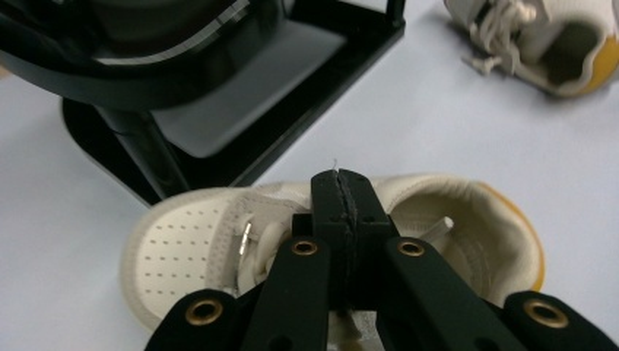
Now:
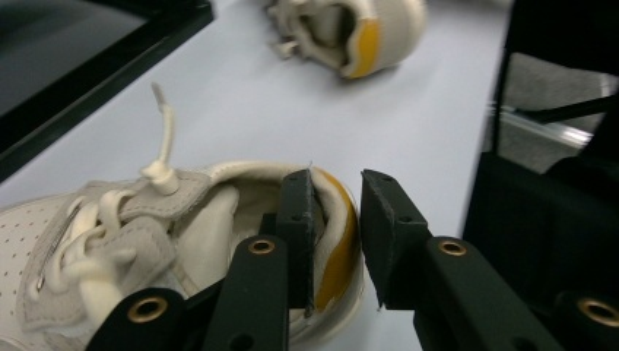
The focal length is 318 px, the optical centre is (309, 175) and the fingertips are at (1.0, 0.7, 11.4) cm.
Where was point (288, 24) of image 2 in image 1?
[496, 40]
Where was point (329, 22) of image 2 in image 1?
[544, 40]
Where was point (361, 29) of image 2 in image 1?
[600, 46]
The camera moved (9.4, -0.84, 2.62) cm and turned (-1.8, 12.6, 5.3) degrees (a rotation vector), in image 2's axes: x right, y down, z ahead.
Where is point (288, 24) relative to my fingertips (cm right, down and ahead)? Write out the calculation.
Match in image 1: (496, 40)
Lens distortion: small
With the camera's turn undone = (496, 40) rotated by (1.8, -12.6, -5.3) degrees = (401, 29)
Disparity in x = 401 - 288 = 113 px
Pixels from centre = 401 - 309 = 92 px
Depth = (focal length * move right - pixels from centre * move ahead) / disparity = (318 * 9.4 - 92 * 2.62) / 113 = (2989.2 - 241.04) / 113 = 2748.16 / 113 = 24.3 cm
Right of the camera ~ -1.6 cm
Down from the camera ~ -11.7 cm
Offset = (right, down, depth) - fingertips = (-1.6, -11.7, 24.3) - (1.0, 0.7, 11.4) = (-2.6, -12.4, 12.9) cm
Would the fingertips close on that exact spot? no
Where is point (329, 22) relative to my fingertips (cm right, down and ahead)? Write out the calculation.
Match in image 1: (544, 40)
Lens distortion: small
With the camera's turn undone = (544, 40) rotated by (1.8, -12.6, -5.3) degrees = (440, 29)
Disparity in x = 440 - 329 = 111 px
Pixels from centre = 440 - 309 = 131 px
Depth = (focal length * move right - pixels from centre * move ahead) / disparity = (318 * 9.4 - 131 * 2.62) / 111 = (2989.2 - 343.22) / 111 = 2645.98 / 111 = 23.8 cm
Right of the camera = (x - centre x) * depth / focal length = (329 - 309) * 23.8 / 318 = 1.5 cm
Down from the camera = (y - centre y) * depth / focal length = (22 - 175) * 23.8 / 318 = -11.5 cm
Offset = (right, down, depth) - fingertips = (1.5, -11.5, 23.8) - (1.0, 0.7, 11.4) = (0.5, -12.2, 12.4) cm
Would the fingertips close on that exact spot? no
